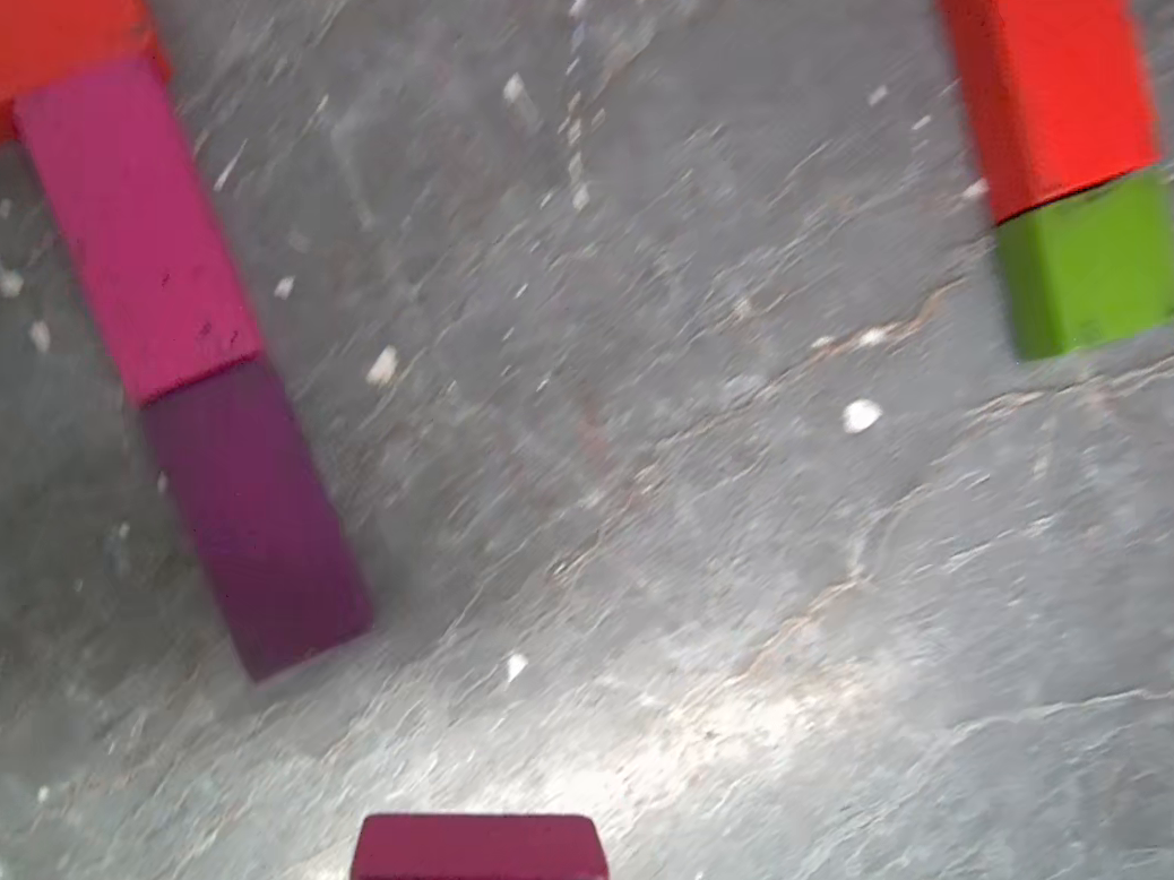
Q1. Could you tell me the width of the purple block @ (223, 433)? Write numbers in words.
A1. Thirty millimetres

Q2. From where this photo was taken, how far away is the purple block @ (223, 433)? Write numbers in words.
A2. One hundred sixty-two millimetres

